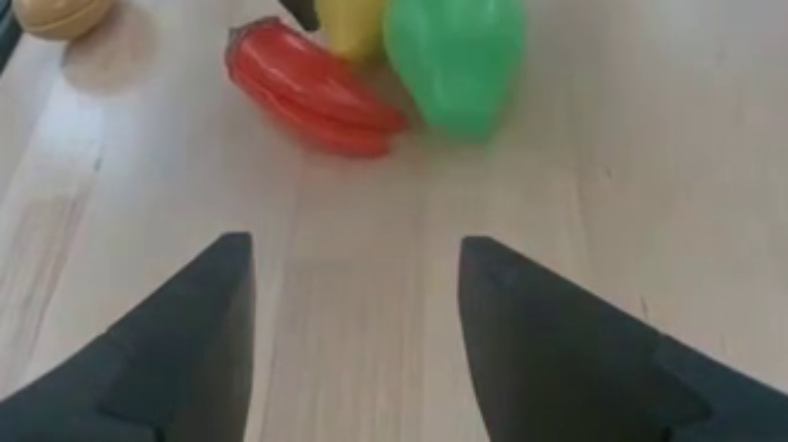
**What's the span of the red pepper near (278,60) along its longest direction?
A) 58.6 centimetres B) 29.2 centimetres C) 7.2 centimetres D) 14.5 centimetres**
C

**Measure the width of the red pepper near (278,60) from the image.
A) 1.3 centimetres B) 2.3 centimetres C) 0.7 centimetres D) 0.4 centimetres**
B

